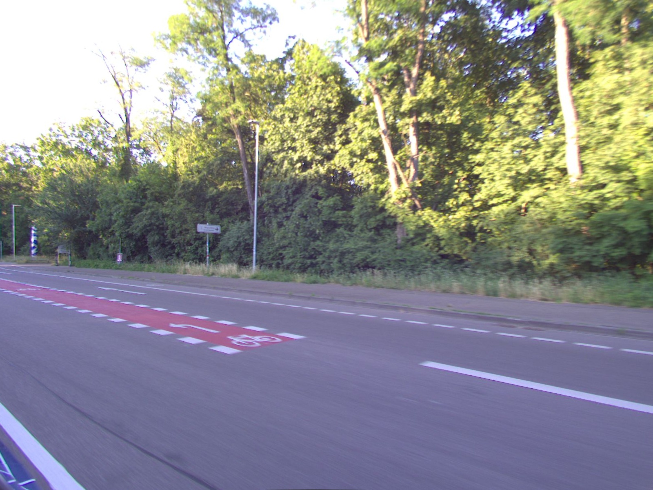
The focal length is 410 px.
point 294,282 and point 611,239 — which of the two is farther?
point 294,282

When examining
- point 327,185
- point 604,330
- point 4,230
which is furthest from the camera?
point 4,230

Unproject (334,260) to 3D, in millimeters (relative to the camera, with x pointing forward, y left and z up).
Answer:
(19570, -365, -719)

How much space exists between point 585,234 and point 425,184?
786 centimetres

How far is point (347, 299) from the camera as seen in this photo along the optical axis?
13712mm

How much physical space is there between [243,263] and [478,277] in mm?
16621

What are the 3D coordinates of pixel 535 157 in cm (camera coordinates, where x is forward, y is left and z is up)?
(1793, -908, 372)

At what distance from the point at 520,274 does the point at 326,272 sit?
349 inches

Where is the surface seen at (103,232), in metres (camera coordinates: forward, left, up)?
(35.98, 20.01, 1.04)

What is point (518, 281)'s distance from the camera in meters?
14.8

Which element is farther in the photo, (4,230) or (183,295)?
(4,230)

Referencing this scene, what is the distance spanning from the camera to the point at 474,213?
17926 mm

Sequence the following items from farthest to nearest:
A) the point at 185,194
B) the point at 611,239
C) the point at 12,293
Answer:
1. the point at 185,194
2. the point at 12,293
3. the point at 611,239

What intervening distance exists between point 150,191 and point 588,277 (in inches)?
1197

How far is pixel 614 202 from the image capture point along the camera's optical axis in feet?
42.4

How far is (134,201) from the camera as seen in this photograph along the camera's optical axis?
3201 centimetres

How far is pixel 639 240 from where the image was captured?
1202 centimetres

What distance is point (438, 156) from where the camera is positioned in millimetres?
19849

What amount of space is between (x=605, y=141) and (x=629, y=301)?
6140 millimetres

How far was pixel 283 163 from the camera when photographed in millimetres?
24912

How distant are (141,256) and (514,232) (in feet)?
96.6

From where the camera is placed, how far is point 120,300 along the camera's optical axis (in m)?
12.7
